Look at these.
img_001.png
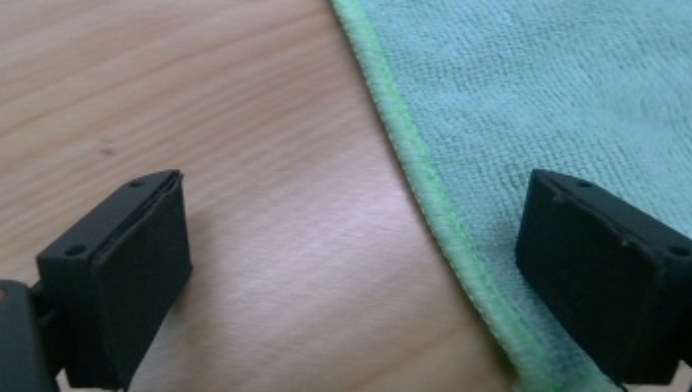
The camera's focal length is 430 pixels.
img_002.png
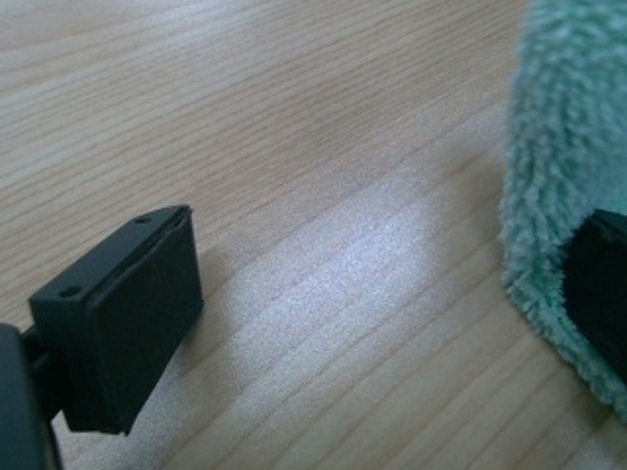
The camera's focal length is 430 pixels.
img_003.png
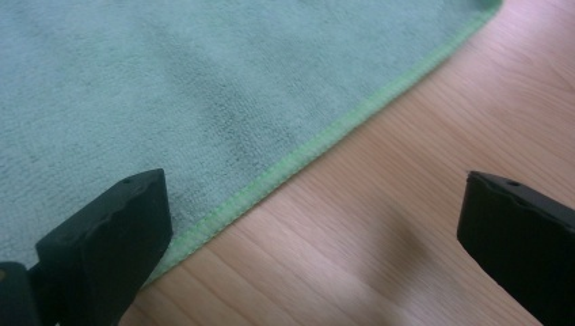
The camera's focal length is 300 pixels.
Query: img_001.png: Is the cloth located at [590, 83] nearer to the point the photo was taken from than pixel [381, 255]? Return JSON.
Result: {"estimate": false}
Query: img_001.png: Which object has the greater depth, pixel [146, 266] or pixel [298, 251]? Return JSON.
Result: {"estimate": "pixel [298, 251]"}
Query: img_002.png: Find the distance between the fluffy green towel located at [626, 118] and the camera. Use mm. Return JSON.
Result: {"estimate_mm": 75}
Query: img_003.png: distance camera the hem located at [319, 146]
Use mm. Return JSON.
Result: {"estimate_mm": 117}
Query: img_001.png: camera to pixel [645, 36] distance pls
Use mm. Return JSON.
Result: {"estimate_mm": 134}
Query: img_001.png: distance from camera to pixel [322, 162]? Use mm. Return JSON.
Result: {"estimate_mm": 111}
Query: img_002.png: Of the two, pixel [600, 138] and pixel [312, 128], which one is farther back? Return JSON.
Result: {"estimate": "pixel [312, 128]"}
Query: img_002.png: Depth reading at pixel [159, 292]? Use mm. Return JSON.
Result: {"estimate_mm": 78}
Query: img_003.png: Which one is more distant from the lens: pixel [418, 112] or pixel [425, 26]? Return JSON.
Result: {"estimate": "pixel [425, 26]"}
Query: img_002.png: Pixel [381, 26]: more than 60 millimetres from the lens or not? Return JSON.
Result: {"estimate": true}
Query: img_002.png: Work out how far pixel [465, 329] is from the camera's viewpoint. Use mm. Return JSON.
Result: {"estimate_mm": 95}
